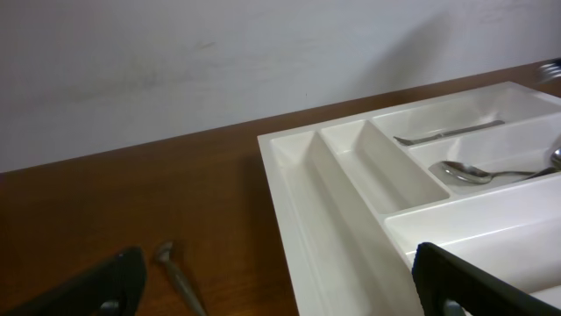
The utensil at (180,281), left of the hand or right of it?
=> Left.
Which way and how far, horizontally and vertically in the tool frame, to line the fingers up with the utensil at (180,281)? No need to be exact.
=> Left 10 centimetres, down 17 centimetres.
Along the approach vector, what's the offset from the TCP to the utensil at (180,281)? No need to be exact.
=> 13 centimetres.
